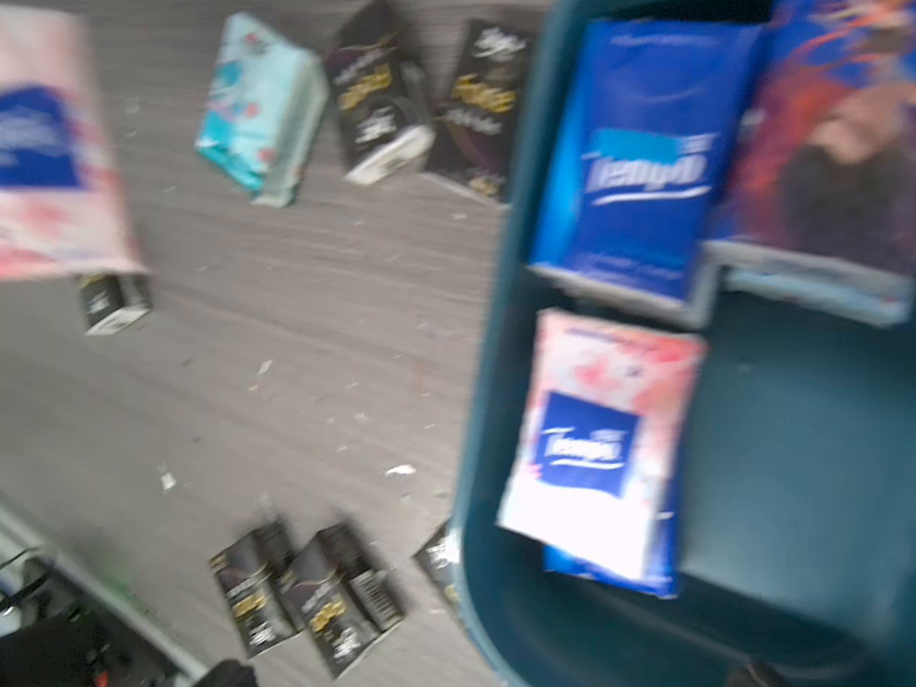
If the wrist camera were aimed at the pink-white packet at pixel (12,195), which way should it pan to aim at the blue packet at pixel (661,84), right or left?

Right

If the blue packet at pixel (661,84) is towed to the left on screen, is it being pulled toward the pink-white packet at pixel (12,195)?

Yes

